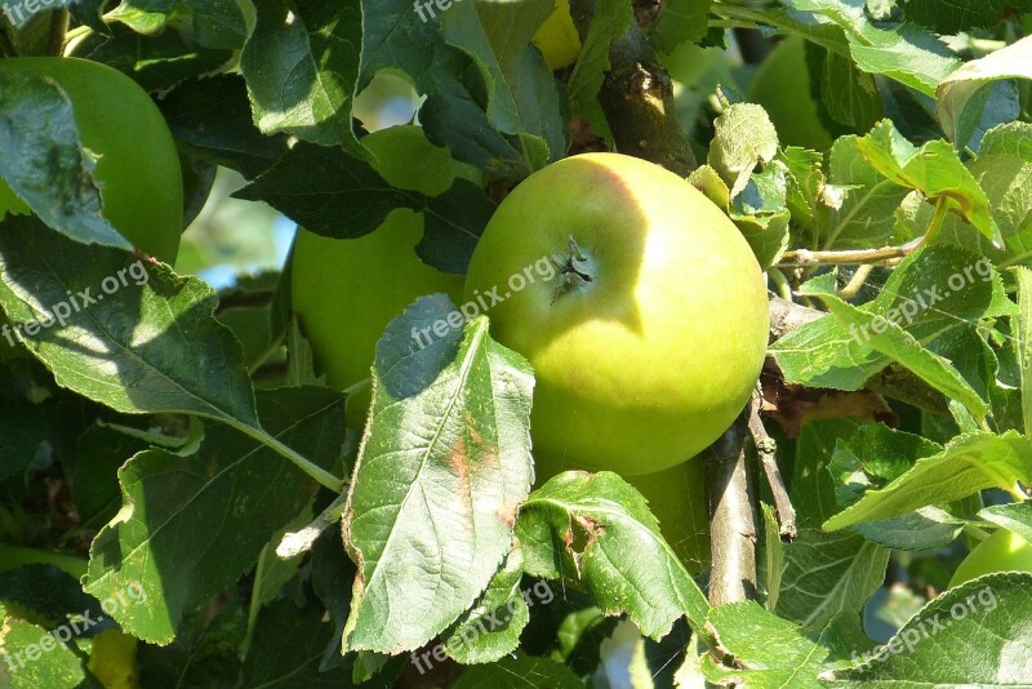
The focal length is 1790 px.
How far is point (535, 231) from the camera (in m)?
0.45
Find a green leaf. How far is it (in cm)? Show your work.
Position in the image: (434, 479)
Opposite edges: (397, 652), (452, 306)
Span in the image = √((452 - 397)² + (652 - 306)²) = 350 px
True span ≈ 8.3 cm
Depth = focal length · true span / span in the image = 1790 · 8.3 / 350 = 42.4 cm
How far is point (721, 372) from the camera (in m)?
0.44
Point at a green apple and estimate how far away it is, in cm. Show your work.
Position in the image: (623, 311)
Opposite edges: (556, 164), (690, 456)
Span in the image = √((690 - 556)² + (456 - 164)²) = 321 px
True span ≈ 7.9 cm
Depth = focal length · true span / span in the image = 1790 · 7.9 / 321 = 44.1 cm
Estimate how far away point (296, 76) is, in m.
0.44
